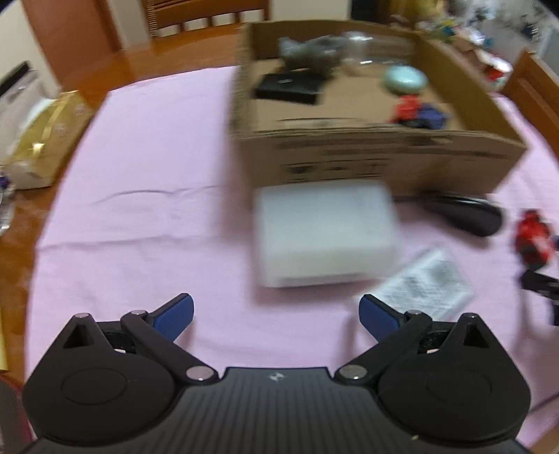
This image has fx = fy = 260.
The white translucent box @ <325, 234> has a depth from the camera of 14 cm.
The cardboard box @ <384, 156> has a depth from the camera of 15 cm.
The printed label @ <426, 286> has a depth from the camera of 16 cm.
